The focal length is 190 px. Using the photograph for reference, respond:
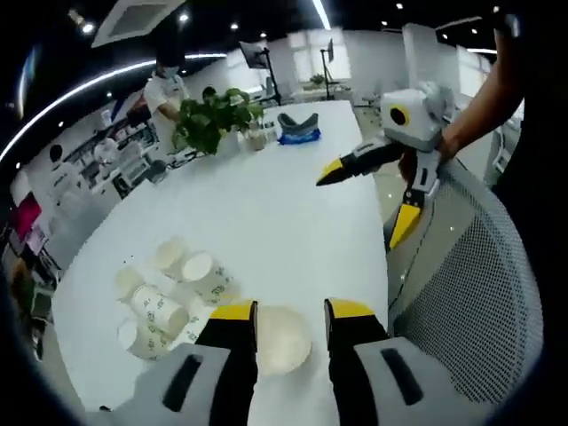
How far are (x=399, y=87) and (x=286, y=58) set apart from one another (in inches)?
125.53

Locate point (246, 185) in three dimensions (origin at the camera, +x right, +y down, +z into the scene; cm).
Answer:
(-12.3, -8.1, 53.9)

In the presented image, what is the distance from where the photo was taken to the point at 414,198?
6.31 inches

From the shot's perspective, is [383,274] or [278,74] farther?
[278,74]

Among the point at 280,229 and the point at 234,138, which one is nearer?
the point at 280,229

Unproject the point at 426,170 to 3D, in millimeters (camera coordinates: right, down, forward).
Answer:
(156, -47, 166)

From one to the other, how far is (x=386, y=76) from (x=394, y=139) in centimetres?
552.4

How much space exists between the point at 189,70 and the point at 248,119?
244.21 inches

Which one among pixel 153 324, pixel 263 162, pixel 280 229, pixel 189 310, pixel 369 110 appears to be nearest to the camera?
pixel 153 324

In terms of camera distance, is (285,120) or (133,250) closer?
(133,250)

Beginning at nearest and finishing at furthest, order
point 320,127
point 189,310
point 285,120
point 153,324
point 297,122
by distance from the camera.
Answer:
point 153,324
point 189,310
point 285,120
point 320,127
point 297,122

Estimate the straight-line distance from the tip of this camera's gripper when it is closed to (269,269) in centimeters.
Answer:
18.6

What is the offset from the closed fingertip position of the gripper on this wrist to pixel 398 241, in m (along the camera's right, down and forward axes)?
(0.109, -0.022, 0.032)

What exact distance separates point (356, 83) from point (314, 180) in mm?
5321

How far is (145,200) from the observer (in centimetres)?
65.3

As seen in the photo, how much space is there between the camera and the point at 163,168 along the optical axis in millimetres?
796

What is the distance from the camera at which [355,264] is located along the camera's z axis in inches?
10.96

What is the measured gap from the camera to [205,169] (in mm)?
730

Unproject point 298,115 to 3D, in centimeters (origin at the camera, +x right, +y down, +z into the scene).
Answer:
(7.3, -67.1, 118.2)

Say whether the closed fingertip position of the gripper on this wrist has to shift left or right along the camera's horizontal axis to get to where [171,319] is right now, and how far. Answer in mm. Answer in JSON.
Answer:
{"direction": "left", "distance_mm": 160}

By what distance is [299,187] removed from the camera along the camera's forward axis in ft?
1.556

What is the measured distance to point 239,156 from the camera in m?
0.744

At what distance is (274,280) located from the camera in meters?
0.285

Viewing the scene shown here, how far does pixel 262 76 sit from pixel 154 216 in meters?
5.557

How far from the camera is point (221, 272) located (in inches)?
9.29

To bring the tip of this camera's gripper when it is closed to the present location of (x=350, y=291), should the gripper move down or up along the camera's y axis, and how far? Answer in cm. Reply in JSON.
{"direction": "down", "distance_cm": 6.4}

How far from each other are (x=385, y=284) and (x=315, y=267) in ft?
0.379
